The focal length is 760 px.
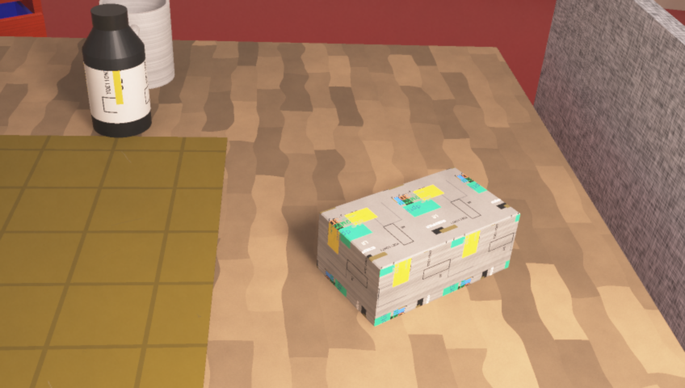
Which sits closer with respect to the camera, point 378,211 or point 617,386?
point 617,386

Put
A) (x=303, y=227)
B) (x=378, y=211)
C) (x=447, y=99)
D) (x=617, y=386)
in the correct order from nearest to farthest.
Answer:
(x=617, y=386) → (x=378, y=211) → (x=303, y=227) → (x=447, y=99)

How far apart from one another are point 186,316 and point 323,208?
0.16 meters

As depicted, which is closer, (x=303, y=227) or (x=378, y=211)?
(x=378, y=211)

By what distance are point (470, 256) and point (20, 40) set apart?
595 mm

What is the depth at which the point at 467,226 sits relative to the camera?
51.2cm

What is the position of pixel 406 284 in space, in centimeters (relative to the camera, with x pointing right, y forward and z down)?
(4.2, 49.4, 5.9)

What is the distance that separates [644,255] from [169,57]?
0.49 meters

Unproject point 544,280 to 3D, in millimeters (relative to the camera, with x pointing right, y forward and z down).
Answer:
(146, 548, 62)

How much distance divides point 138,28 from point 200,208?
0.739ft

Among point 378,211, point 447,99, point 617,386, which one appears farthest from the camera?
point 447,99

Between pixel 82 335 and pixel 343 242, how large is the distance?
6.90 inches

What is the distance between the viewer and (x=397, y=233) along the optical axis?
0.50 m

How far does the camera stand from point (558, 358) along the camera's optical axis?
48.4 centimetres

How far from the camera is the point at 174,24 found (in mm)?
2636

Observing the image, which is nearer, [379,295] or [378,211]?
[379,295]

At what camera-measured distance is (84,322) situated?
1.591 feet

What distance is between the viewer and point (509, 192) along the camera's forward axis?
2.107 ft

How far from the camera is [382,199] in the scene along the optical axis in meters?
0.53

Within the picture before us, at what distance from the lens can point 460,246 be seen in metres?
0.51

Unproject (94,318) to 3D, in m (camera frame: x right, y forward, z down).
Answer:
(-0.160, 0.488, 0.080)

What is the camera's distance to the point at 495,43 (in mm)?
2659

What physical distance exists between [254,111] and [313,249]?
223 millimetres
